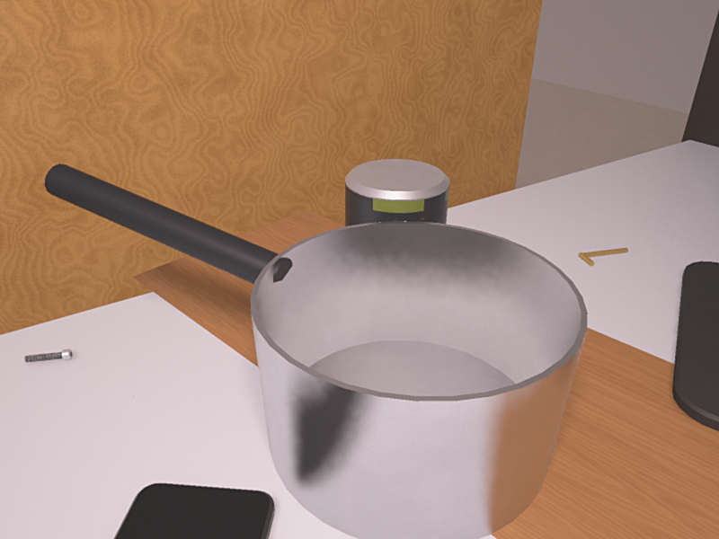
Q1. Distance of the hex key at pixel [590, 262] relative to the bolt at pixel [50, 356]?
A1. 0.441m

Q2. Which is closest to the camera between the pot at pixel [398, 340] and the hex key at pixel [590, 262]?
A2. The pot

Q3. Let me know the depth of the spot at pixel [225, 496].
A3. 0.293m

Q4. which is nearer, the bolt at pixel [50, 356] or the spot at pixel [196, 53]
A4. The bolt at pixel [50, 356]

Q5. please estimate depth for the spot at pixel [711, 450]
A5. 0.331m

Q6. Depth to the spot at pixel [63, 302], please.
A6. 0.779m

